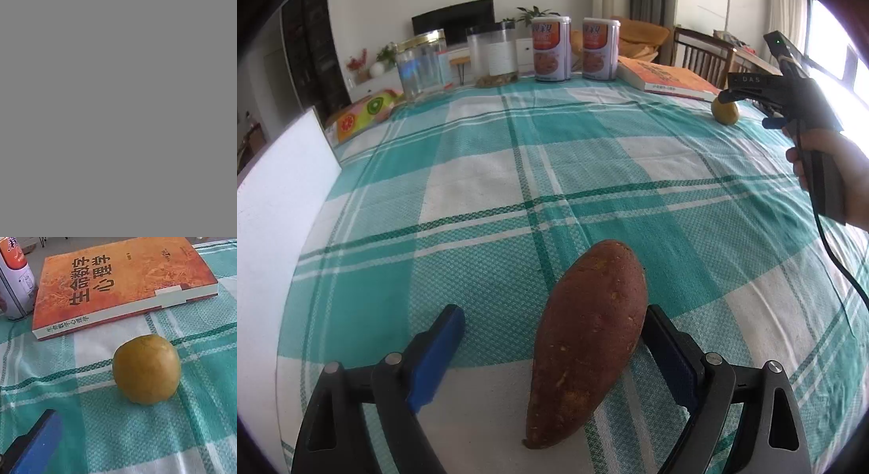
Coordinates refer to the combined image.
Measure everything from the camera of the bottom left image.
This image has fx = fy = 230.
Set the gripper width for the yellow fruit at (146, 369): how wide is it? I'd estimate 4.7 centimeters.
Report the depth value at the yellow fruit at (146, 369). It's 14.3 centimeters away.
